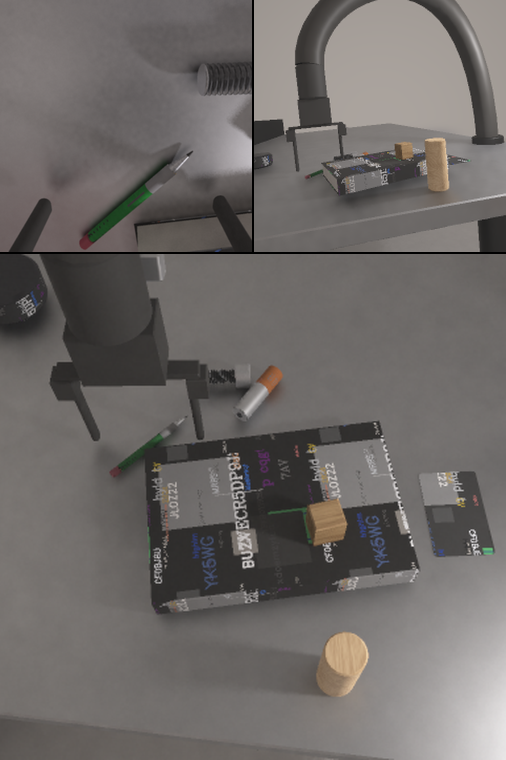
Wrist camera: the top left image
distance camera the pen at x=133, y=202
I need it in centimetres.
14.0 cm.
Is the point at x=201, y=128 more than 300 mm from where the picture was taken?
No.
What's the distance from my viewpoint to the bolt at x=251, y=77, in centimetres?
10.3 cm.
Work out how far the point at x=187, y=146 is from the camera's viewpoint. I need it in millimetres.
135 mm.
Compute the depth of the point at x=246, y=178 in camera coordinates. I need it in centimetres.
14.2 cm.
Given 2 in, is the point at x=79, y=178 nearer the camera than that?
No.
